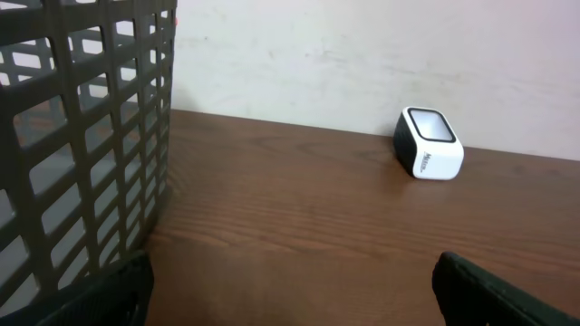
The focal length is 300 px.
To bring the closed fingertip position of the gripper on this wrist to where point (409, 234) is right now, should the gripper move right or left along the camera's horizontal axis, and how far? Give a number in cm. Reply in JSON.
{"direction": "right", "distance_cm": 15.3}

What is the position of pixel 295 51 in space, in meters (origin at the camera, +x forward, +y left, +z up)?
(0.565, -0.008, 0.216)

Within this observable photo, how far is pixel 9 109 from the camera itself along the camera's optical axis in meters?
0.10

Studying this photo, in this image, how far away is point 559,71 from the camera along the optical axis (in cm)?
58.9

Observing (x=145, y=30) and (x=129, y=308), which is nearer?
(x=129, y=308)

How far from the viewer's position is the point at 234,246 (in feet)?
1.05

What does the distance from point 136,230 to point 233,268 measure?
102 mm

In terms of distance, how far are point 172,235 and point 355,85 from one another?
452 millimetres

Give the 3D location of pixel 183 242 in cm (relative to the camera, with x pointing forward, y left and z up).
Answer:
(31.6, 11.6, -8.5)

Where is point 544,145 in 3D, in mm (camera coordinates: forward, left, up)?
(681, -591, 43)

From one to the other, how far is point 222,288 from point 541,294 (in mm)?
348

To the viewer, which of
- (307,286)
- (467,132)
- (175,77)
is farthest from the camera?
(467,132)

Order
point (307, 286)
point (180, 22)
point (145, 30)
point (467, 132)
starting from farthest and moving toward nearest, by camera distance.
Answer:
point (467, 132), point (180, 22), point (307, 286), point (145, 30)

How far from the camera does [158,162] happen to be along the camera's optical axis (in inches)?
11.73

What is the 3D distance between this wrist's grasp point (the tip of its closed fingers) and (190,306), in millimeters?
205

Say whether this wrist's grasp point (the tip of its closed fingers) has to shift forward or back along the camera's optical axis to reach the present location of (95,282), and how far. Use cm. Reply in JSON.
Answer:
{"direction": "back", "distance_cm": 2.5}

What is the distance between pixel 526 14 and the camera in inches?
20.99

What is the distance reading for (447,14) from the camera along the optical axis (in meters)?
0.53

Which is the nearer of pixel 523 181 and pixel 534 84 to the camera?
pixel 523 181

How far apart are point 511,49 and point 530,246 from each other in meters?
0.39

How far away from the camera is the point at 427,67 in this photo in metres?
0.58

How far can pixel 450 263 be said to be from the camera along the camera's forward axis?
0.09m

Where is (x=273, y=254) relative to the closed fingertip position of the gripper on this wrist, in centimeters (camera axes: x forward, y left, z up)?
(22.4, 1.9, -6.5)

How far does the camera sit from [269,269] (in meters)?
0.30

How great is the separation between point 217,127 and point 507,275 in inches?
19.70

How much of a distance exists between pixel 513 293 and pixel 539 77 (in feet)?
2.39
